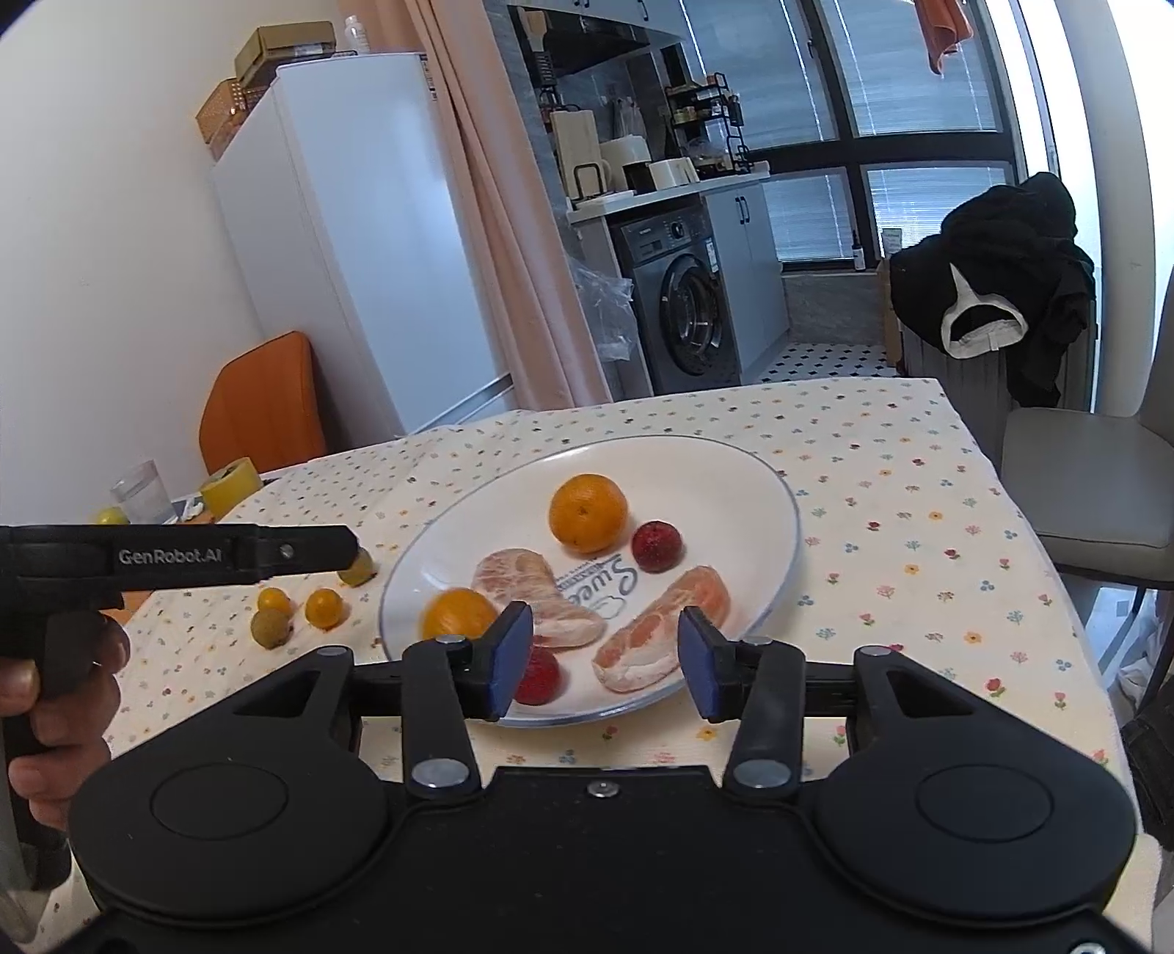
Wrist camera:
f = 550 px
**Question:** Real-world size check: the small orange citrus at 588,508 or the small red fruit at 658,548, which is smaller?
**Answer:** The small red fruit

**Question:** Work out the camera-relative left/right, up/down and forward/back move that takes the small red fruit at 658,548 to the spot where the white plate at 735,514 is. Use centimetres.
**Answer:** Right 3.9 centimetres, then up 1.6 centimetres, then forward 0.4 centimetres

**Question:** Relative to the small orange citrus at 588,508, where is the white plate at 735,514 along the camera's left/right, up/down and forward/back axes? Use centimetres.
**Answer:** Right 7.4 centimetres, then down 0.3 centimetres, then back 1.3 centimetres

